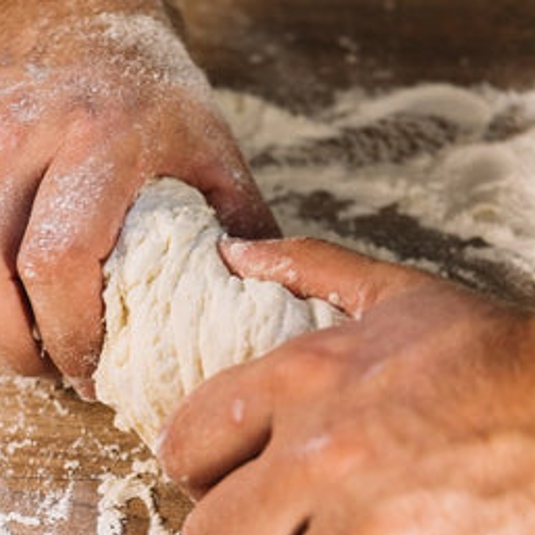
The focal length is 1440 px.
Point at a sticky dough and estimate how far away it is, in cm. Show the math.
Position in the image: (182, 309)
Edges: (142, 438), (213, 213)
Span in the image = √((213 − 142)² + (438 − 213)²) = 236 px
Actual span ≈ 8.0 cm
Distance from the camera = focal length × actual span ÷ span in the image = 1440 × 8.0 ÷ 236 = 48.8 cm
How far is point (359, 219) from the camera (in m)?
0.598
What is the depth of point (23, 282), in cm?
49.2
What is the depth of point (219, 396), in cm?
44.4
